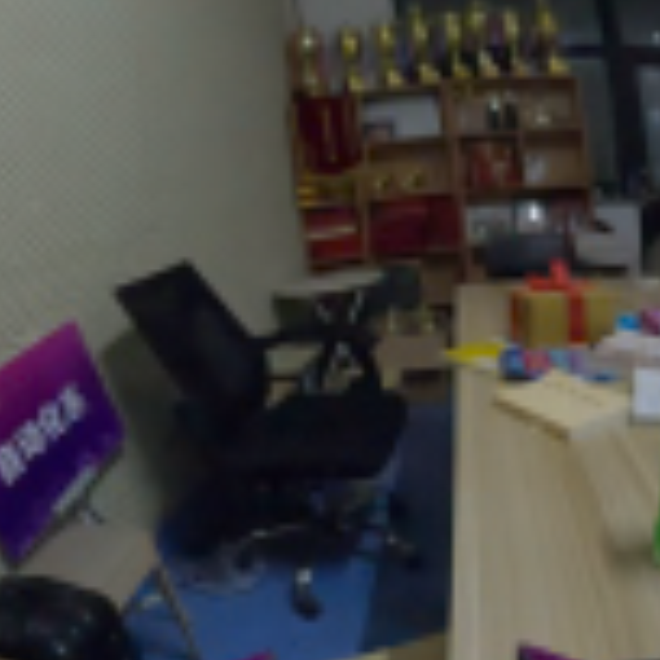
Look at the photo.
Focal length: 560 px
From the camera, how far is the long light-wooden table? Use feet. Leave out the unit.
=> 1.5
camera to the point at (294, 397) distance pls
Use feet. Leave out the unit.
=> 6.2
